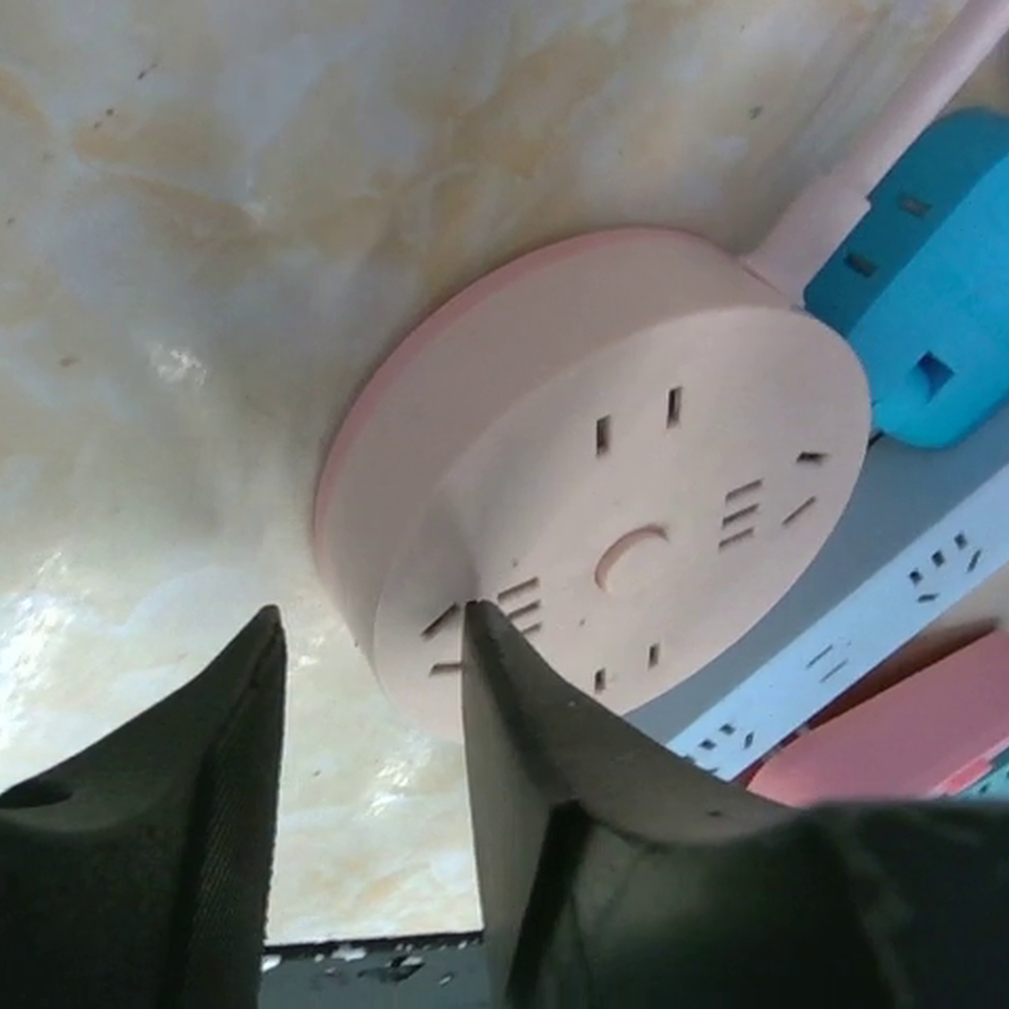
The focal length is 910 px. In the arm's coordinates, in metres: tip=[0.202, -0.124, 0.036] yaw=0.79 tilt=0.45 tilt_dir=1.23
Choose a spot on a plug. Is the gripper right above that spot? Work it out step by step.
Plug: at (974, 272)
Spot straight below the gripper: (378, 622)
Offset right in the picture ~ 0.125 m
Offset up in the picture ~ 0.036 m
Picture right, in the arm's axes = (cos(yaw), sin(yaw)) = (cos(0.79), sin(0.79)) = (0.704, 0.710)
Picture up, in the arm's axes = (-sin(yaw), cos(yaw)) = (-0.710, 0.704)
Move = offset right * picture right + offset up * picture up = 0.125 * (0.704, 0.710) + 0.036 * (-0.710, 0.704) = (0.062, 0.114) m
Target = tip + move = (0.202, -0.124) + (0.062, 0.114) = (0.264, -0.010) m
Distance to move = sqrt(0.062**2 + 0.114**2) = 0.130 m
Lined up (within 0.02 m)? 0.130 >= 0.02, so no
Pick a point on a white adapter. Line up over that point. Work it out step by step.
White adapter: at (949, 509)
Spot straight below the gripper: (378, 622)
Offset right in the picture ~ 0.137 m
Offset up in the picture ~ -0.018 m, after correcting for the viewing angle (in raw pixels, the point is above the landing spot)
Picture right, in the arm's axes = (cos(yaw), sin(yaw)) = (cos(0.79), sin(0.79)) = (0.704, 0.710)
Picture up, in the arm's axes = (-sin(yaw), cos(yaw)) = (-0.710, 0.704)
Move = offset right * picture right + offset up * picture up = 0.137 * (0.704, 0.710) + (-0.018) * (-0.710, 0.704) = (0.109, 0.085) m
Target = tip + move = (0.202, -0.124) + (0.109, 0.085) = (0.311, -0.039) m
Distance to move = sqrt(0.109**2 + 0.085**2) = 0.138 m
Lined up already (within 0.02 m)? 0.138 >= 0.02, so no
